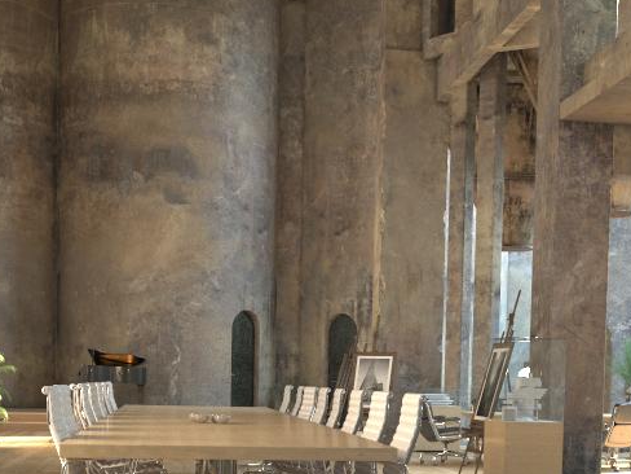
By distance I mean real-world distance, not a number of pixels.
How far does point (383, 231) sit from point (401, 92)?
2262 mm

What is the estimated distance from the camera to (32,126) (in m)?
25.9

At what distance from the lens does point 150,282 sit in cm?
2485

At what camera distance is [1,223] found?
987 inches

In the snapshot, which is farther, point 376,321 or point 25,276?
point 25,276

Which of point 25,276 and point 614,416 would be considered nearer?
point 614,416

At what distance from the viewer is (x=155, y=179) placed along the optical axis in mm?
25134

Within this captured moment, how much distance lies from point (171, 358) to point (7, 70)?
6980 mm

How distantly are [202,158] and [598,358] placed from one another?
1474 cm

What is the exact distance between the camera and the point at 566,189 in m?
12.2

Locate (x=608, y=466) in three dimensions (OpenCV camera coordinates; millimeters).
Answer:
(3976, 3065, 15028)

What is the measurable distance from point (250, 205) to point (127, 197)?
2724 millimetres

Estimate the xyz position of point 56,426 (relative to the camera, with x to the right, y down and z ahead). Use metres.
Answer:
(-1.29, 0.93, 5.62)

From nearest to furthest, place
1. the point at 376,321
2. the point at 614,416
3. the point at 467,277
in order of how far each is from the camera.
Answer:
the point at 614,416 < the point at 376,321 < the point at 467,277

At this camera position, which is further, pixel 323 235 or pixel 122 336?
pixel 323 235

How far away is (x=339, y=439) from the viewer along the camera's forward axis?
6.12m

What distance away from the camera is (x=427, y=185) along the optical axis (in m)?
19.2

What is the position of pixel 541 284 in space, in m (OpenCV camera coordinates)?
(2.46, 0.50, 12.42)

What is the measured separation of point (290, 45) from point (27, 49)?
5940 mm

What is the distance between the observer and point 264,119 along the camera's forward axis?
26.6 m

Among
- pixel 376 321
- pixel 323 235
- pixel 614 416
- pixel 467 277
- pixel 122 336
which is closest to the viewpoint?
pixel 614 416

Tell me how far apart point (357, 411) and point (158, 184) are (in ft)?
58.7

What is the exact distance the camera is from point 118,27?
2565 centimetres
